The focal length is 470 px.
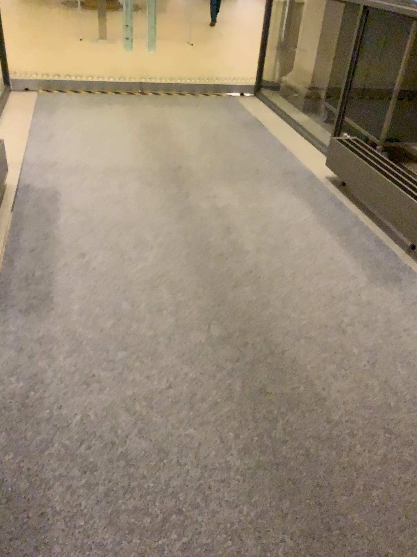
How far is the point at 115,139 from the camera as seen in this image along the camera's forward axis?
3.88 metres

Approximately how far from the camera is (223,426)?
1602 millimetres

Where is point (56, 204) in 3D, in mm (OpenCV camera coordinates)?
(-926, -415, 2850)

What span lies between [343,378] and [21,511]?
1203mm

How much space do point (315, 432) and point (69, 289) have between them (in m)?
1.25

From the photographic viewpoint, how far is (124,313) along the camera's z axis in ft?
6.74

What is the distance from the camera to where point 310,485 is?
1442mm

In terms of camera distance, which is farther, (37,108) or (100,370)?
(37,108)

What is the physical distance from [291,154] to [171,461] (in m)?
3.01

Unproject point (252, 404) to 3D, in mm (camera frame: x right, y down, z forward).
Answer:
(160, 478, 1688)

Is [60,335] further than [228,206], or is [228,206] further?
[228,206]

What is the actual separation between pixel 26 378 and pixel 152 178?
1903 millimetres

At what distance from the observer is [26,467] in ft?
4.66

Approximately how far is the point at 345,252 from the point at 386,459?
1.33 m

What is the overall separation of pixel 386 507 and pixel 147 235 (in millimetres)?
1774

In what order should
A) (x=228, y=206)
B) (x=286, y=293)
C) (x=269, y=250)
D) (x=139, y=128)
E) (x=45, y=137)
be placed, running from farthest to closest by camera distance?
(x=139, y=128), (x=45, y=137), (x=228, y=206), (x=269, y=250), (x=286, y=293)

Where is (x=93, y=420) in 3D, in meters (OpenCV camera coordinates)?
(-0.39, 0.50, 1.58)

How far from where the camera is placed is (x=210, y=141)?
4.02 metres

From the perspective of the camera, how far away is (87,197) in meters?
2.95

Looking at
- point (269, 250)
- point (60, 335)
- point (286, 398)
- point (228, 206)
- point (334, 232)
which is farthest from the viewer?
point (228, 206)

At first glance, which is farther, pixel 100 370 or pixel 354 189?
pixel 354 189

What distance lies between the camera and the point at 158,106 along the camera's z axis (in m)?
4.78

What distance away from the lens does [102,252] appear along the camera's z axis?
2453 millimetres
